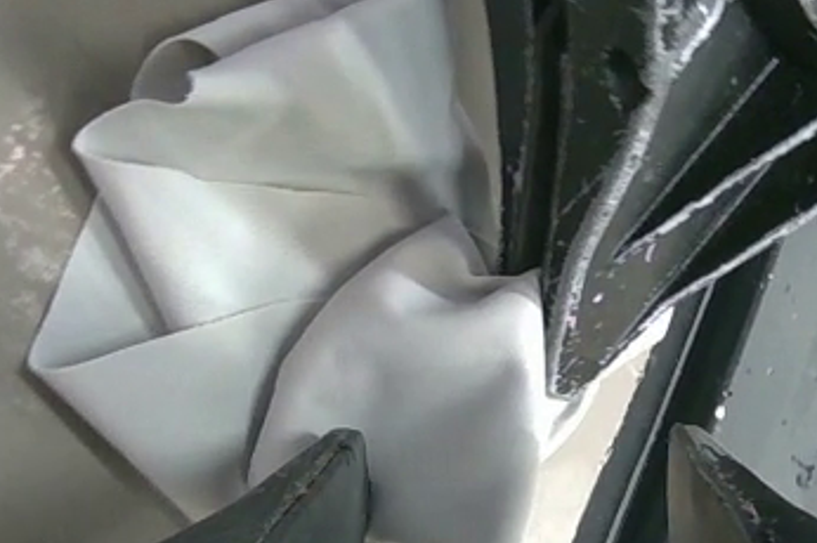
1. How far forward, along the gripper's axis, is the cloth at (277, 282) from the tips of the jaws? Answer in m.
around 0.024 m
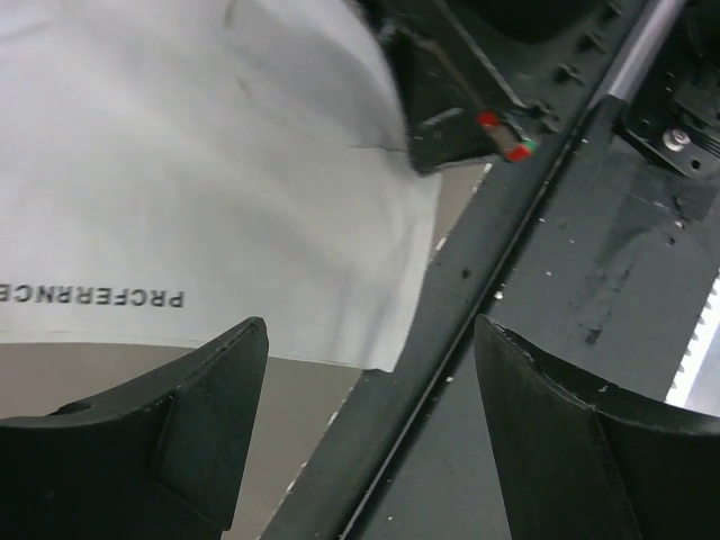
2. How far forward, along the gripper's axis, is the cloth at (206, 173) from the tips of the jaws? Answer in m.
around 0.095 m
